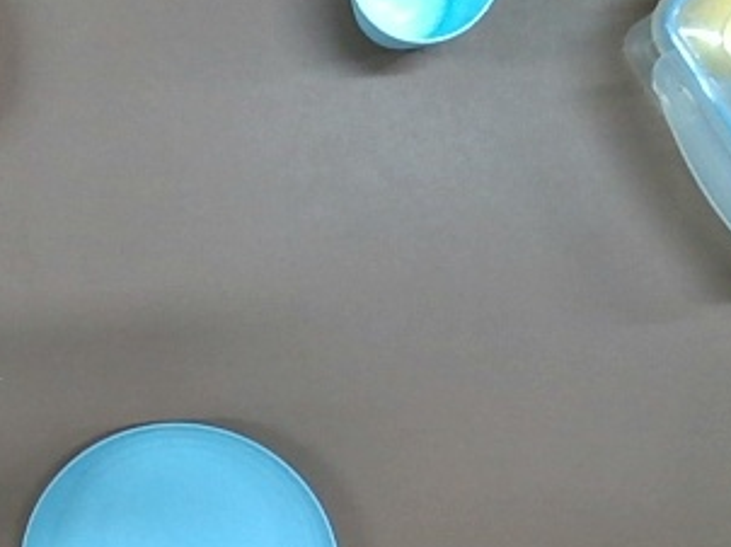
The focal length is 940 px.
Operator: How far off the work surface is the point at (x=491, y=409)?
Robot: 0.0 inches
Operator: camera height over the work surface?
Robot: 22.6 inches
